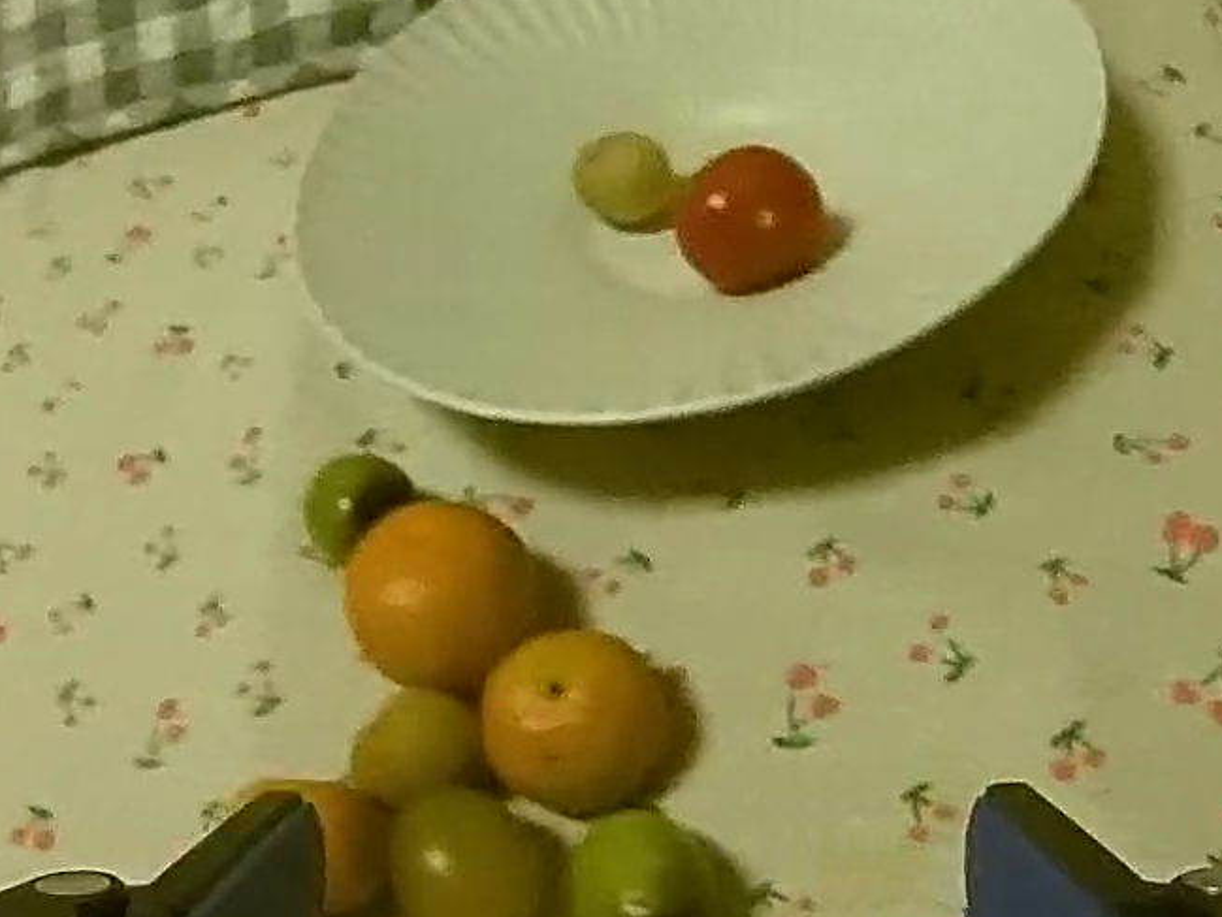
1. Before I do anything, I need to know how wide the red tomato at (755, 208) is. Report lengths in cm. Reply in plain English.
The span of the red tomato at (755, 208) from edge to edge is 3.5 centimeters.
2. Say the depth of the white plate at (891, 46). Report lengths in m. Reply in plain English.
The distance from the camera to the white plate at (891, 46) is 0.373 meters.
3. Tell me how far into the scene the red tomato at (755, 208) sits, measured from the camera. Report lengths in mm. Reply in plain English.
Measured from the camera, the red tomato at (755, 208) is 328 millimeters away.
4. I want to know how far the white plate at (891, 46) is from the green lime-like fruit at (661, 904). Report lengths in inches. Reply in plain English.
Taking depth into account, the white plate at (891, 46) and the green lime-like fruit at (661, 904) are 9.6 inches apart.
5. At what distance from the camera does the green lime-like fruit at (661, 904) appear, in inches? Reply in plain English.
In camera coordinates, the green lime-like fruit at (661, 904) has a depth of 9.3 inches.
